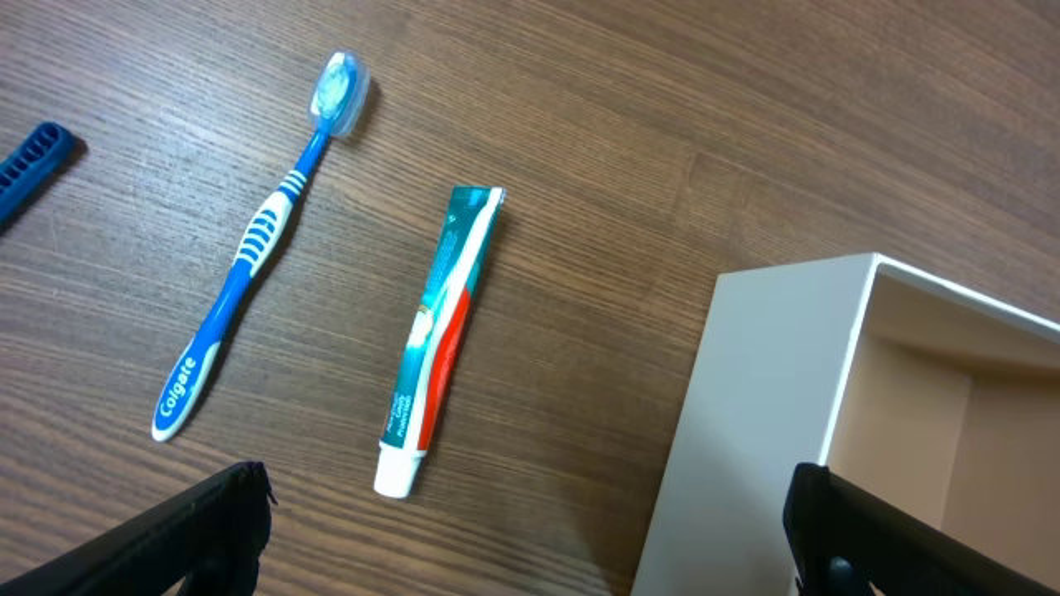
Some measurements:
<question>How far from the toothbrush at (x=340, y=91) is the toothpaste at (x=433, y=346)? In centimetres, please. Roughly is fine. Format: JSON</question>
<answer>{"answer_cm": 12}</answer>
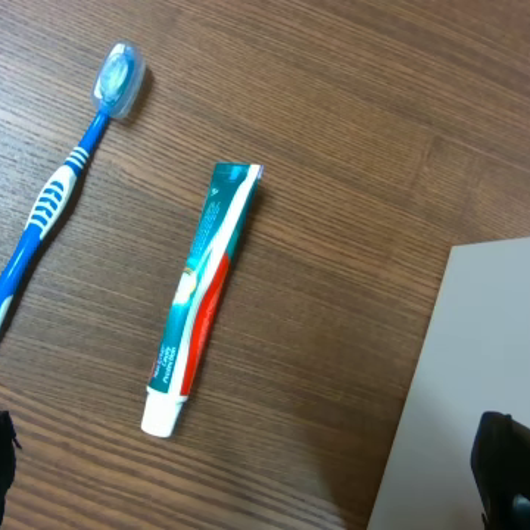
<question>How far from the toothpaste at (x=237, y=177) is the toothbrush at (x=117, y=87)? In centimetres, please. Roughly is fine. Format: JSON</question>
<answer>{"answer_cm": 7}</answer>
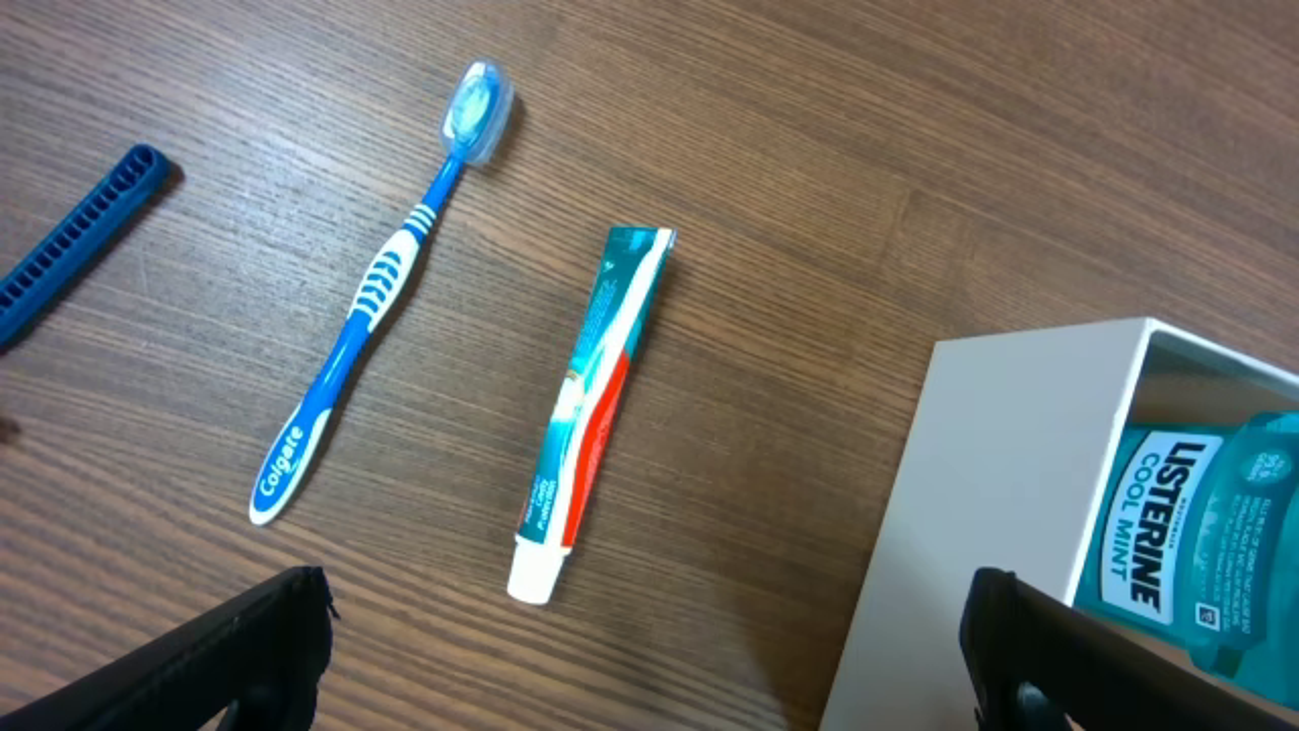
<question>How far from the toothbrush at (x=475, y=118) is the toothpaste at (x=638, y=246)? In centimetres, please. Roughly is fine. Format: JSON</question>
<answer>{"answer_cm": 7}</answer>
